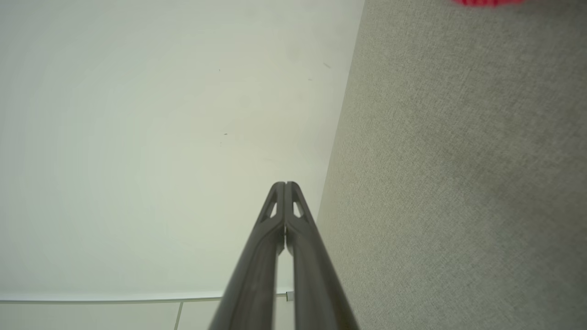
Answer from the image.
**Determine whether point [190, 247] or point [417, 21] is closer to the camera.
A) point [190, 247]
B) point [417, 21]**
B) point [417, 21]

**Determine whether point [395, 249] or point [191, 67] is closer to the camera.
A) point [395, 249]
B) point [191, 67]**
A) point [395, 249]

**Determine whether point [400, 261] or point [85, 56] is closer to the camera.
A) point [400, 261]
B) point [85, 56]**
A) point [400, 261]

